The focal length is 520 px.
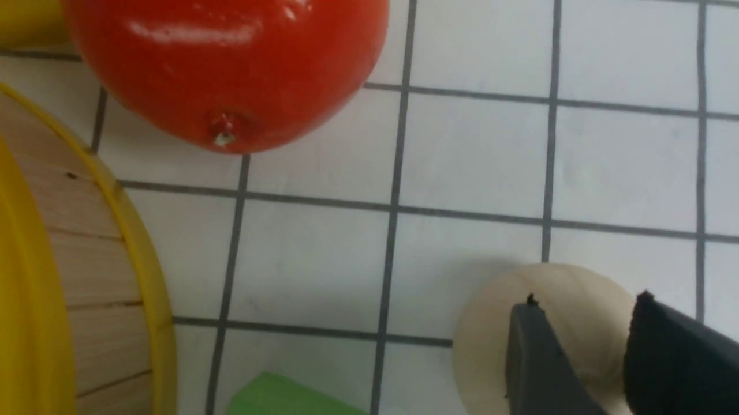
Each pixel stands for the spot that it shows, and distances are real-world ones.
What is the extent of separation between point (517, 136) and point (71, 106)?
145 millimetres

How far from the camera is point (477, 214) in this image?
17.1 cm

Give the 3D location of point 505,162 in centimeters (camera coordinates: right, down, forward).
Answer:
(4.1, -1.8, 17.3)

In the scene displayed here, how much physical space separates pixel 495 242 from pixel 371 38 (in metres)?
0.077

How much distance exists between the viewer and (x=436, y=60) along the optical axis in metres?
0.178

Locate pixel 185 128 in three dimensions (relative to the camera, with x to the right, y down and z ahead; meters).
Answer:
(-0.046, -0.021, 0.123)

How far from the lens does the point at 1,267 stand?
0.095 metres

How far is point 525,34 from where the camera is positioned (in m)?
0.178

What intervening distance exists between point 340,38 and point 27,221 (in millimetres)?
75

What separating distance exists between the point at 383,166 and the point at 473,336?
0.063 meters

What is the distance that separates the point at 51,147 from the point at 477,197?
4.87 inches

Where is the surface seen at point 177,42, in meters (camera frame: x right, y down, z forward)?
(-0.042, -0.036, 0.109)

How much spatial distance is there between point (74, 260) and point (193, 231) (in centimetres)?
5.0

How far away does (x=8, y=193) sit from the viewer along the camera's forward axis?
10.3cm

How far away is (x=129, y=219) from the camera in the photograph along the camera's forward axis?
0.506 ft

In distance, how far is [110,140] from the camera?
0.170 m

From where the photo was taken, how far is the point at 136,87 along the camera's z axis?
0.116 meters

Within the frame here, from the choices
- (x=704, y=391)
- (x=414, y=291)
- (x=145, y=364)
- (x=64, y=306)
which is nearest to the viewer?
(x=704, y=391)

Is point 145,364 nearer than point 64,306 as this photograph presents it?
No

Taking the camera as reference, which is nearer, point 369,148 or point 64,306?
point 64,306

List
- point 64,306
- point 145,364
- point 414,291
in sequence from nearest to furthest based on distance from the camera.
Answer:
point 64,306 < point 145,364 < point 414,291

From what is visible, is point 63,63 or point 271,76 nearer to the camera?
point 271,76

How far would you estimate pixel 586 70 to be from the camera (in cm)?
17.6
